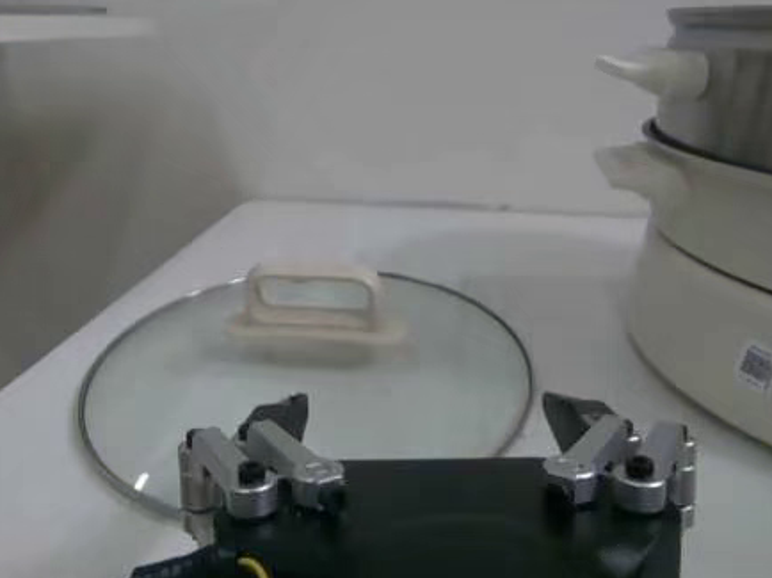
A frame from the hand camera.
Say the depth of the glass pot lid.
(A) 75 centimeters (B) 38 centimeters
(B)

